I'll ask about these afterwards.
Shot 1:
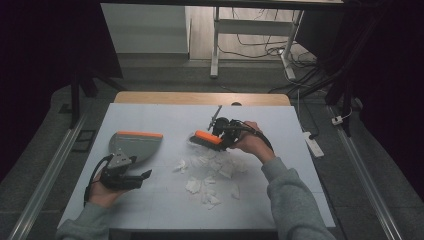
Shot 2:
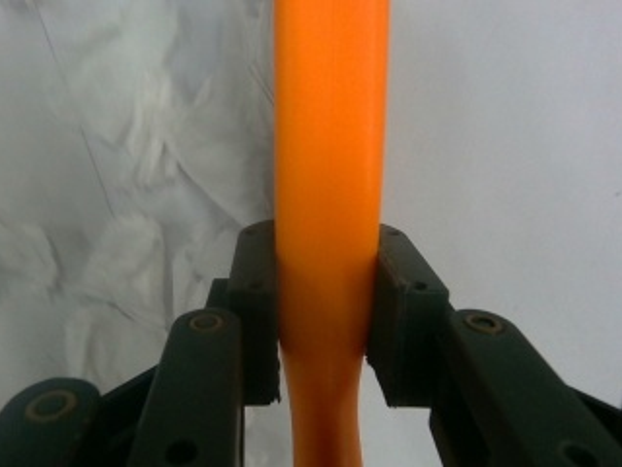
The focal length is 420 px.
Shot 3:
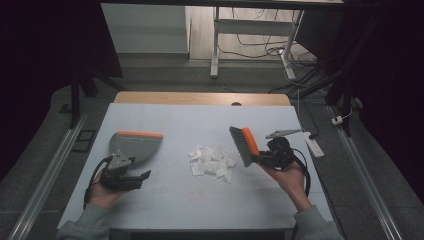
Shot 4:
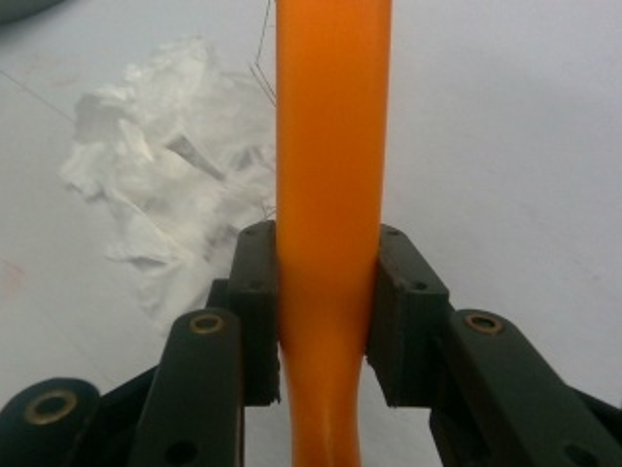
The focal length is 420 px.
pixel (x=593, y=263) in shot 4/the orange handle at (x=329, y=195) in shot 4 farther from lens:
pixel (x=593, y=263) in shot 4
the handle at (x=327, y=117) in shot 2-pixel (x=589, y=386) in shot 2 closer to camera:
handle at (x=327, y=117) in shot 2
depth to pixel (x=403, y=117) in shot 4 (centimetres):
22.8
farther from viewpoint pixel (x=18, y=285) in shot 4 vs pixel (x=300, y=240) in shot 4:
pixel (x=18, y=285) in shot 4
